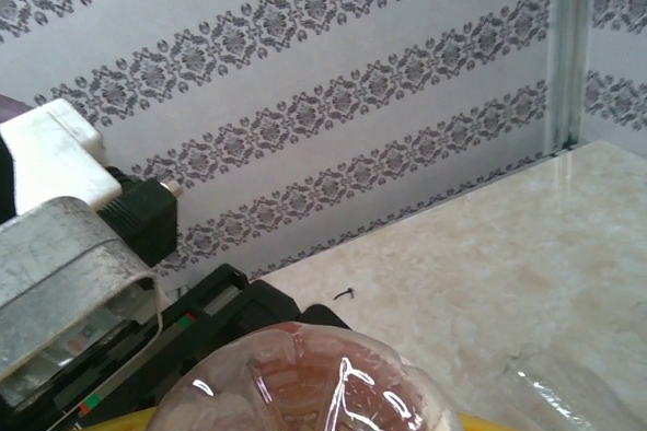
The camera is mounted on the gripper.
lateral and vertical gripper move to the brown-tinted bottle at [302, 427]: 0 millimeters right, then 18 millimeters up
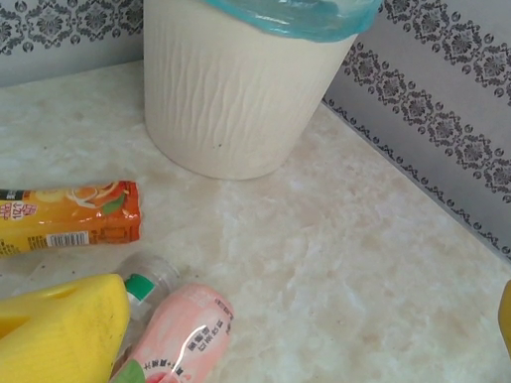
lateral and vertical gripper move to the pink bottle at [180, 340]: 107 millimeters left, then 199 millimeters down
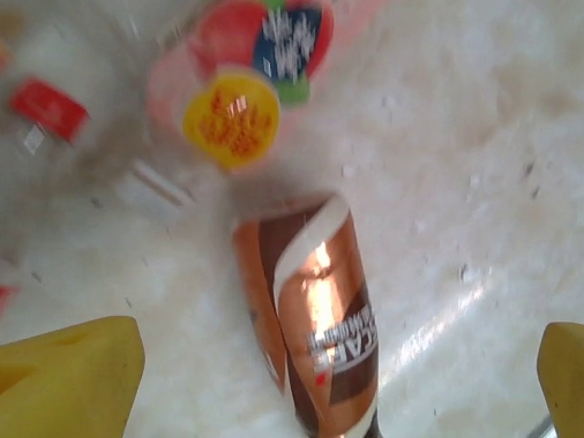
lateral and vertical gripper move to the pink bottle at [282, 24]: 27 millimeters left, then 43 millimeters up
